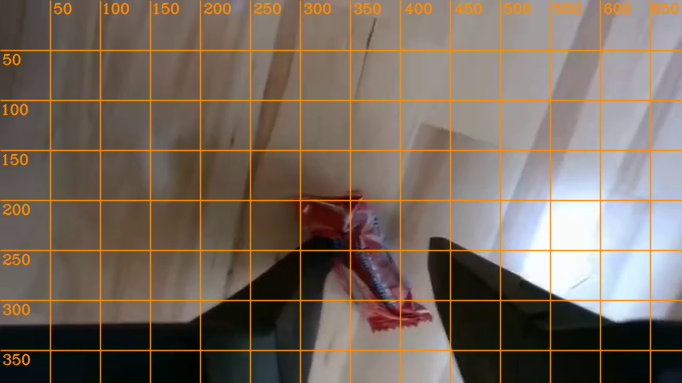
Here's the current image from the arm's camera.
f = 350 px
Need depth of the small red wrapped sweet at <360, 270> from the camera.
103 millimeters.
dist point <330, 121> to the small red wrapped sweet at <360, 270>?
45 millimeters.
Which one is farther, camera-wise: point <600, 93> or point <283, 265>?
Point <600, 93>.
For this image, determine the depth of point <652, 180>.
135 millimeters.
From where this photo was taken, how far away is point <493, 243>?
126 millimeters.
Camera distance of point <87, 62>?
80 millimeters.
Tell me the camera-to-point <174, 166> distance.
91 millimeters.
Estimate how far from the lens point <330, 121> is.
98 millimeters.
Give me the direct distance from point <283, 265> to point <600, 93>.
118 millimeters.
